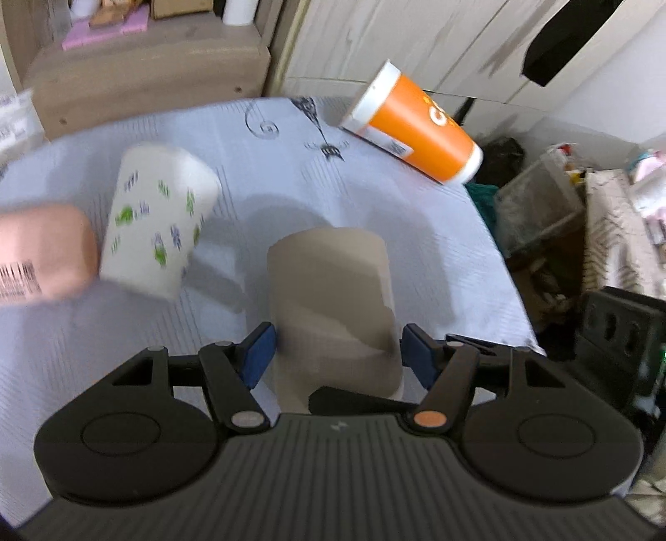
Who's farther from the camera here, the beige cup near (328, 283) or the orange cup near (421, 124)?
orange cup
Distance of the white patterned cup near (158, 217) relative to the beige cup near (328, 283), in metres?
0.100
Depth estimate for the surface at (579, 215), please. Use metres.
0.722
Please compute the straight-line distance between the pale blue tablecloth near (374, 187) and the surface at (218, 55). Use metres.
0.384
Could you estimate how far the white patterned cup near (158, 217) is from the camera, in metres?
0.149
